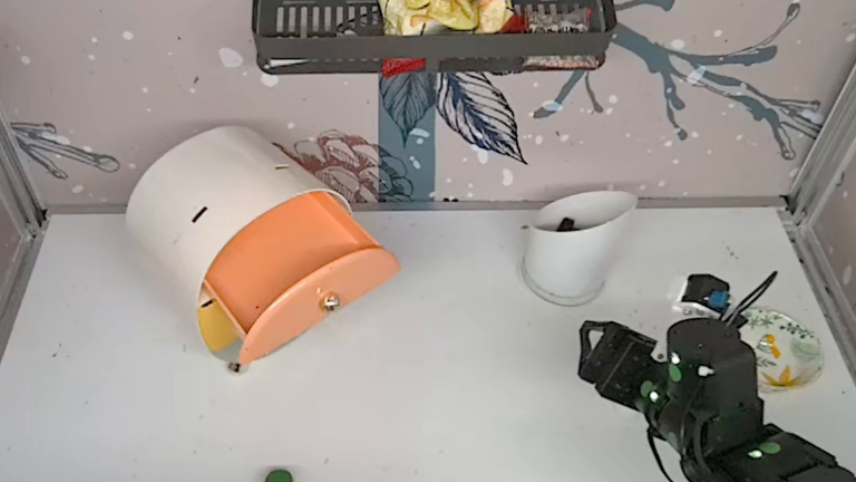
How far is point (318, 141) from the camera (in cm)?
119.5
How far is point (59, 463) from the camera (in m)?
0.955
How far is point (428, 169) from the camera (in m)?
1.235
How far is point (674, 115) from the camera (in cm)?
118.8
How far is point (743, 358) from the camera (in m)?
0.636
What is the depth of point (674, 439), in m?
0.698
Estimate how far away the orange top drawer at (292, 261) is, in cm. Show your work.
Actual size ≈ 13.8 cm
Edges: (261, 207), (324, 315)
Apparent size = √((324 - 261)² + (315 - 207)²) = 125 px
Focal length ≈ 810 px
Distance = focal length · actual size / apparent size = 810 · 13.8 / 125 = 89.4 cm
